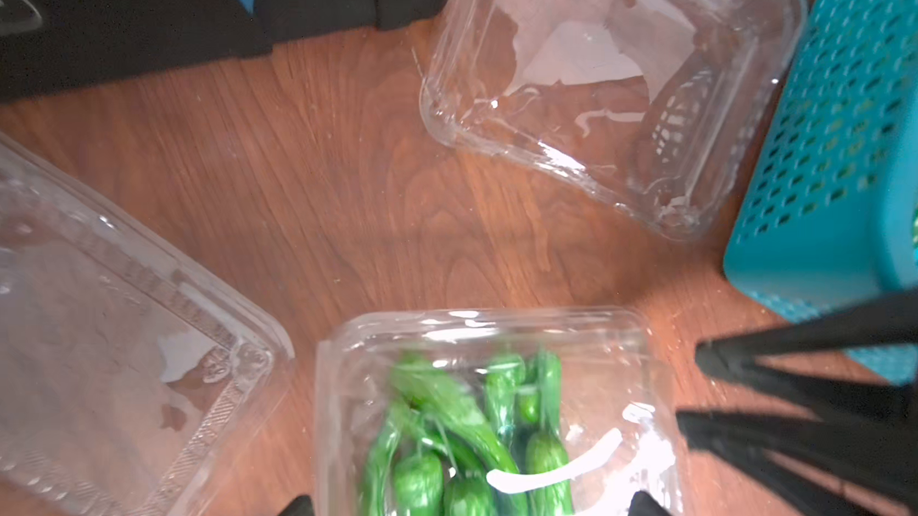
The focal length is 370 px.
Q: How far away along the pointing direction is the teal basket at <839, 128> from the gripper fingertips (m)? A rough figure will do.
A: Still 0.13 metres.
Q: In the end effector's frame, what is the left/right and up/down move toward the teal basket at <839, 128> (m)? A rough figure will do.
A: You'd move 0.17 metres to the right and 0.07 metres up.
